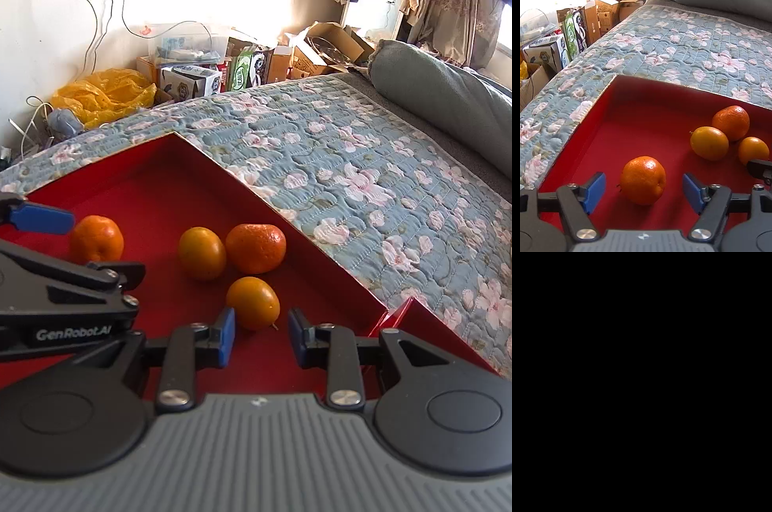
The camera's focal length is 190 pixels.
Question: Length of the straight line joining the floral quilt at pixel x=696, y=46 and the red box at pixel x=670, y=92?
Answer: 18.9 centimetres

Question: Depth reading at pixel x=759, y=140?
Answer: 17.1 centimetres

Question: Can you estimate how far the deep orange mandarin at pixel x=643, y=180 is from pixel x=589, y=51?
Answer: 29.8 centimetres

Question: How far off is the deep orange mandarin at pixel x=643, y=180 from whoever took this picture?
Answer: 13.8 centimetres

Question: Say which is more distant from the camera: the red box at pixel x=670, y=92 or the floral quilt at pixel x=696, y=46.
Answer: The floral quilt

Question: Could you estimate how far pixel x=579, y=56 is from the camera?
Answer: 34.4 centimetres

Question: More than 24 centimetres between the camera and pixel x=604, y=62? (yes/no)
Answer: Yes

